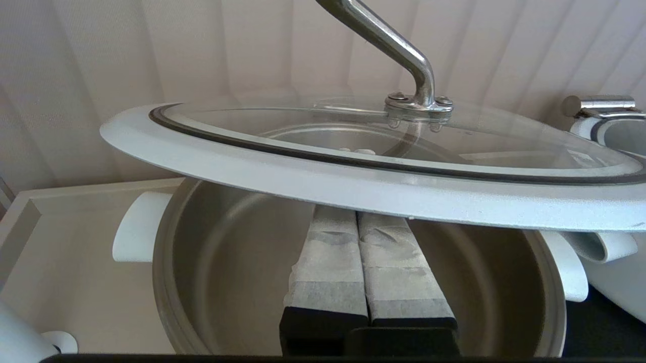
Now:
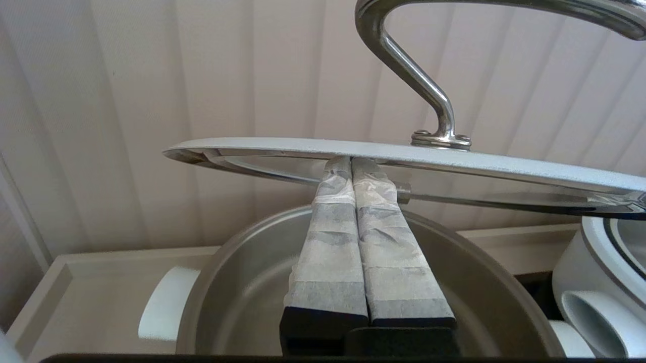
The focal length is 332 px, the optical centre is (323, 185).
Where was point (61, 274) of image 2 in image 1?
[26, 209]
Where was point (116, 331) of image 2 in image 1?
[93, 263]
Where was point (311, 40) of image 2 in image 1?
out of view
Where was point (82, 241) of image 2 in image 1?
[45, 176]
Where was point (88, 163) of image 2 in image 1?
[36, 83]
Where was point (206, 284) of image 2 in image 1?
[180, 203]
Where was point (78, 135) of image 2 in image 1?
[15, 47]
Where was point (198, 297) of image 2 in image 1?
[173, 216]
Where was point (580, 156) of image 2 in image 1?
[574, 71]
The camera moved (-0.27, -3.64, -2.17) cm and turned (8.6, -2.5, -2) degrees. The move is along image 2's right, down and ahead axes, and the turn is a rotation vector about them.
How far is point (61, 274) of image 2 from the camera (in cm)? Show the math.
Match in image 1: (26, 209)
Lens distortion: small
Corrected for the turn = (26, 209) rotated by (-8.6, 2.5, 2) degrees = (44, 248)
Shift in y = 248 - 274 = -26 px
Pixels from centre = 248 - 185 = 63 px
Depth = (focal length * move down - pixels from centre * move ahead) / shift = (332 * (-3.64) - 63 * (-2.17)) / (-26) = (-1208.48 - (-136.71)) / (-26) = -1071.77 / (-26) = 41.2 cm
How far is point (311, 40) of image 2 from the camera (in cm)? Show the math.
Match in image 1: out of view, so can't triangulate
Depth by eye ~ 36.5 cm
